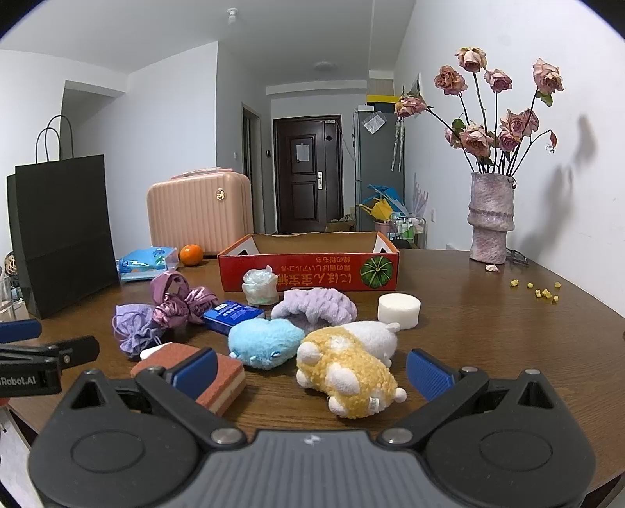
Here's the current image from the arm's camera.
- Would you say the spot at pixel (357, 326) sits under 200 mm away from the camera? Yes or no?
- No
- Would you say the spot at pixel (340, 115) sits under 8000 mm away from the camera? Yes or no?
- Yes
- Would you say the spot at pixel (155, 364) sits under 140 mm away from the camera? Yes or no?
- No
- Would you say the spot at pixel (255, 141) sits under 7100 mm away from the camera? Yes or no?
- Yes
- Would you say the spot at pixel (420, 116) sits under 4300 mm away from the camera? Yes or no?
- Yes
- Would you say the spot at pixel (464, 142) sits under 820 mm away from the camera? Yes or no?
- Yes
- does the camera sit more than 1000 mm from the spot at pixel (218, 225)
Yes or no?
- No
